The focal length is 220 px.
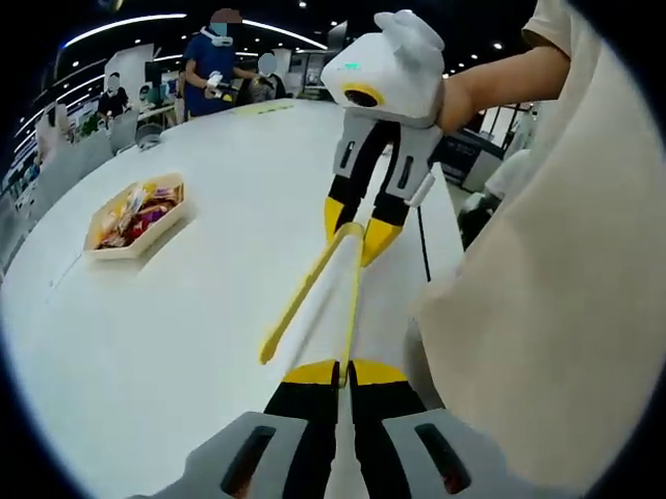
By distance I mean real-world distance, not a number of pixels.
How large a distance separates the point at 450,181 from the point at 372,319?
3.06 metres

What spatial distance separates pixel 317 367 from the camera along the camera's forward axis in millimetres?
97

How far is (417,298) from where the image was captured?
0.23 m

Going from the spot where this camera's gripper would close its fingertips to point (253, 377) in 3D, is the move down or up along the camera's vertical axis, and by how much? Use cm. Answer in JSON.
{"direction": "down", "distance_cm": 4.5}

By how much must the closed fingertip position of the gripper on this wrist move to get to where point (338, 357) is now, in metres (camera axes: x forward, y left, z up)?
(0.047, -0.002, -0.033)

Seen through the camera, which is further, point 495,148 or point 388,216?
point 495,148

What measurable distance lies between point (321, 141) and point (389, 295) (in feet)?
1.69

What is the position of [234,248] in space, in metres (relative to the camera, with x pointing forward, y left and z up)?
(0.237, 0.121, 0.009)

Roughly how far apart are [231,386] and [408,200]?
7.79 inches

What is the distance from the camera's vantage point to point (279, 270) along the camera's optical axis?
0.743 feet

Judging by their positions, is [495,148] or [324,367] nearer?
[324,367]

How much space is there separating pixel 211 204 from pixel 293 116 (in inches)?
30.20

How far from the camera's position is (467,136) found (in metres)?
2.15

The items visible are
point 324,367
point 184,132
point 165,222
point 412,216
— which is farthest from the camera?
point 184,132

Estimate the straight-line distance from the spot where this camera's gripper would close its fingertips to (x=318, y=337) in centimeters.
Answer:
6.2

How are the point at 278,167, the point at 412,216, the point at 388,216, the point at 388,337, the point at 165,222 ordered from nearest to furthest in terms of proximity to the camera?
the point at 388,216 → the point at 388,337 → the point at 165,222 → the point at 412,216 → the point at 278,167

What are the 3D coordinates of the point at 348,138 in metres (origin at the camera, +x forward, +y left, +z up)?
(0.173, -0.008, 0.103)

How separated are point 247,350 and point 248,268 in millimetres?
92

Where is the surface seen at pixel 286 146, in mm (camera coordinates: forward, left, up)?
(512, 136, 288)

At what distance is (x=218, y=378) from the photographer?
5.38 inches

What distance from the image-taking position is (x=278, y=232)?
268 millimetres

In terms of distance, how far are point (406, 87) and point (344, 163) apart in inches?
3.61

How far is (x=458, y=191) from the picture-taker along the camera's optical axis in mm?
2486

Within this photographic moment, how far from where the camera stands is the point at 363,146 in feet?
0.56

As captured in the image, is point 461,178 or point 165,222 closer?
point 165,222

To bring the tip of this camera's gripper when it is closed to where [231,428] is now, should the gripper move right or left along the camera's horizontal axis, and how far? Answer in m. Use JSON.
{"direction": "left", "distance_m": 0.029}

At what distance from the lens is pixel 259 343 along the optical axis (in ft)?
0.55
